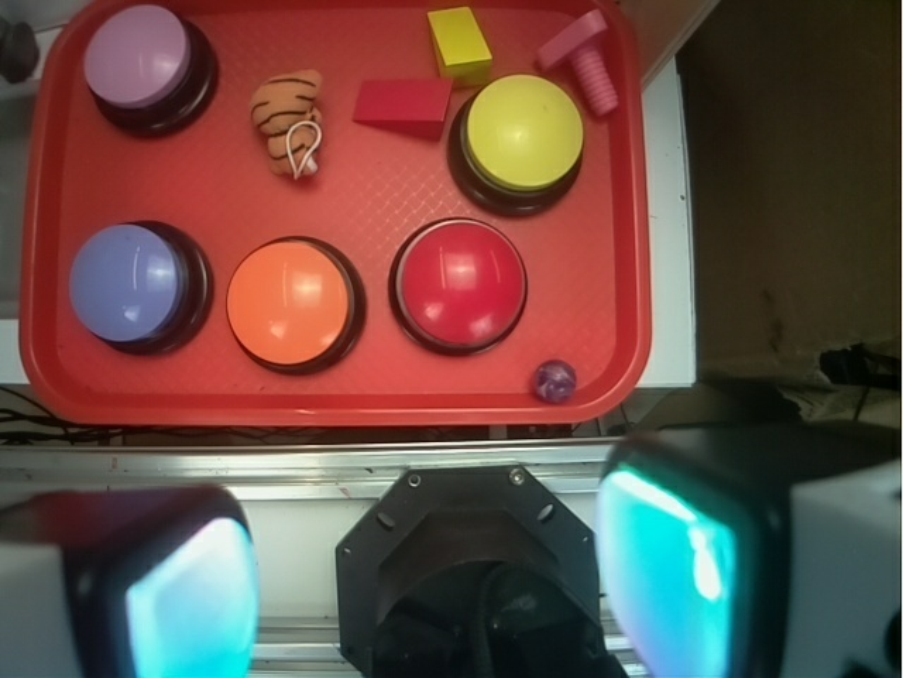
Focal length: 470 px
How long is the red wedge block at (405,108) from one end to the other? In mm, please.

about 59 mm

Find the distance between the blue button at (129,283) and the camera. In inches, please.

about 10 in

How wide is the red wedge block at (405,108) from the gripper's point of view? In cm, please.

about 3 cm

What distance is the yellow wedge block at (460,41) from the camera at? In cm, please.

about 28 cm

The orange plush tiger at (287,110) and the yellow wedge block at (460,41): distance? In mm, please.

about 116 mm

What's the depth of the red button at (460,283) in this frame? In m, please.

about 0.26 m

